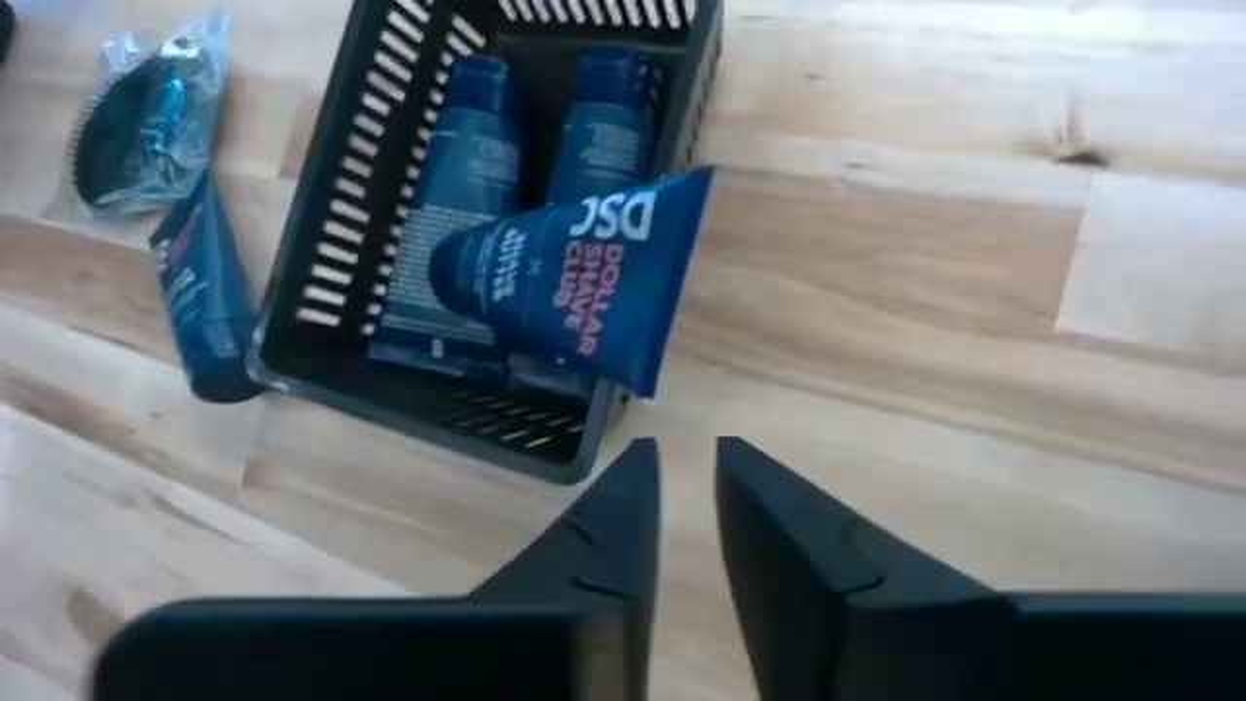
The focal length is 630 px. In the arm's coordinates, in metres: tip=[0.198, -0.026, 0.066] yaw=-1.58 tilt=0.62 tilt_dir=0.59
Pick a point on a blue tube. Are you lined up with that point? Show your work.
Blue tube: at (565, 273)
Where the gripper would land if lowered vertically: (775, 450)
Error right in the image ≈ -0.034 m
Error up in the image ≈ 0.040 m
Image right, in the arm's axes = (cos(yaw), sin(yaw)) = (cos(-1.58), sin(-1.58)) = (-0.009, -1.000)
Image up, in the arm's axes = (-sin(yaw), cos(yaw)) = (1.000, -0.009)
Move = error right · image right + error up · image up = -0.034 · (-0.009, -1.000) + 0.040 · (1.000, -0.009) = (0.040, 0.034) m
Target = tip + move = (0.198, -0.026) + (0.040, 0.034) = (0.238, 0.008) m
Length of the move = √(0.040² + 0.034²) = 0.052 m
Lined up (within 0.02 m)? 0.052 ≥ 0.02, so no
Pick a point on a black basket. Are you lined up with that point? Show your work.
Black basket: at (534, 431)
Where the gripper would land if lowered vertically: (775, 450)
Error right in the image ≈ -0.055 m
Error up in the image ≈ 0.004 m
Image right, in the arm's axes = (cos(yaw), sin(yaw)) = (cos(-1.58), sin(-1.58)) = (-0.009, -1.000)
Image up, in the arm's axes = (-sin(yaw), cos(yaw)) = (1.000, -0.009)
Move = error right · image right + error up · image up = -0.055 · (-0.009, -1.000) + 0.004 · (1.000, -0.009) = (0.004, 0.055) m
Target = tip + move = (0.198, -0.026) + (0.004, 0.055) = (0.202, 0.029) m
Length of the move = √(0.004² + 0.055²) = 0.055 m
Lined up (within 0.02 m)? 0.055 ≥ 0.02, so no
